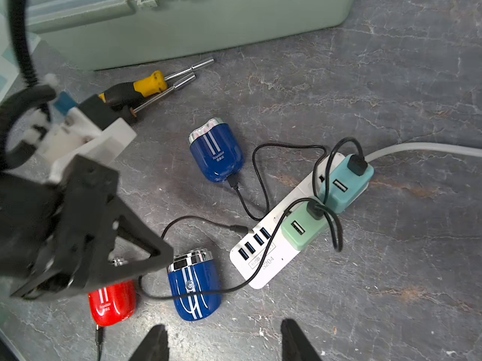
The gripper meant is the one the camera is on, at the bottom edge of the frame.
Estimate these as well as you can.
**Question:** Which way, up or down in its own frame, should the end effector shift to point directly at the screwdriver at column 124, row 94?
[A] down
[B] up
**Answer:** B

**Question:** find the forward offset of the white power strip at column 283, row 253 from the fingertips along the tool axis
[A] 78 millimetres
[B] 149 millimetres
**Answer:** B

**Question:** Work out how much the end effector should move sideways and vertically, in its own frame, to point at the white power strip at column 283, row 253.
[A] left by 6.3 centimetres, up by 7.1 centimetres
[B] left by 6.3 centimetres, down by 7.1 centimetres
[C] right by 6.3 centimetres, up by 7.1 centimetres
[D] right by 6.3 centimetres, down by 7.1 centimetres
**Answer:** D

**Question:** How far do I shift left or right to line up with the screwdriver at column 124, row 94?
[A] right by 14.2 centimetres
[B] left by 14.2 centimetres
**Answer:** B

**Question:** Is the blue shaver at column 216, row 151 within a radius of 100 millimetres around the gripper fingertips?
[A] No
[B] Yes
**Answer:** A

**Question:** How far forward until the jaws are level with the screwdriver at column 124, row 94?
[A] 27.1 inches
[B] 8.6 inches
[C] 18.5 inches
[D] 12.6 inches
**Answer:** D

